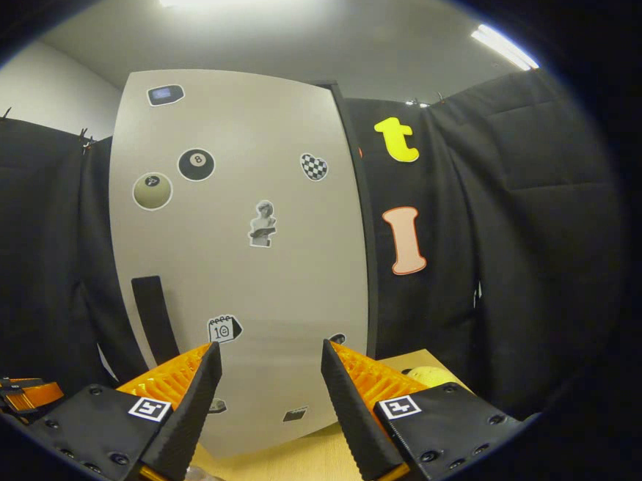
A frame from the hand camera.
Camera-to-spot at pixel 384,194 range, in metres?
approximately 0.962 metres
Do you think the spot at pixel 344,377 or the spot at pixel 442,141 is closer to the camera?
the spot at pixel 344,377
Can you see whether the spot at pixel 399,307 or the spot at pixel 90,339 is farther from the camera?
the spot at pixel 399,307
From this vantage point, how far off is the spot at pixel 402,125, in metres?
approximately 1.019 metres
